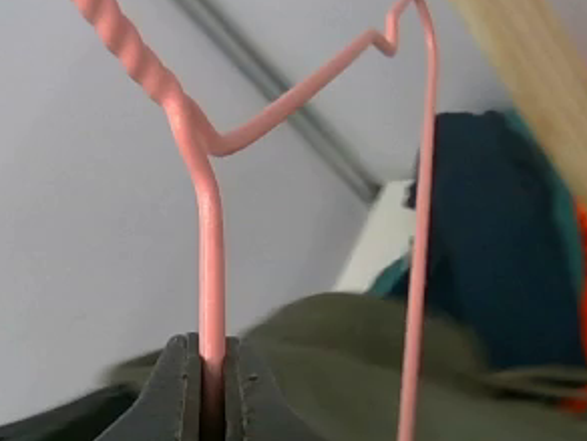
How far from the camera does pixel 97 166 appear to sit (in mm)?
909

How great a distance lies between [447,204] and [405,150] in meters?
0.163

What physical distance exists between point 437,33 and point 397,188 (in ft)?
0.945

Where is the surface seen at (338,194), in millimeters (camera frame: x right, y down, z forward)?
(63, -43, 1158)

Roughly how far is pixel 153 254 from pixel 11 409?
25.2cm

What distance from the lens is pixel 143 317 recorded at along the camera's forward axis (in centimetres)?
93.6

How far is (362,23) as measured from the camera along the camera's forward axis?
863 millimetres

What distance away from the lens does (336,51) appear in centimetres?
91.4

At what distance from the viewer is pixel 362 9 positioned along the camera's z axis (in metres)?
0.846

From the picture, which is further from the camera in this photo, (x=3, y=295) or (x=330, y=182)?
(x=330, y=182)

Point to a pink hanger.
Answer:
(208, 214)

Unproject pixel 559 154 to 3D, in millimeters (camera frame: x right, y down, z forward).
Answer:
(157, -40, 492)

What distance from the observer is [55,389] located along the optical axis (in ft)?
2.796

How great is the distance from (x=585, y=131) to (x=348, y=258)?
694 millimetres

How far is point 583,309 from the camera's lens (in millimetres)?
755

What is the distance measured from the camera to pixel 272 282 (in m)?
1.071
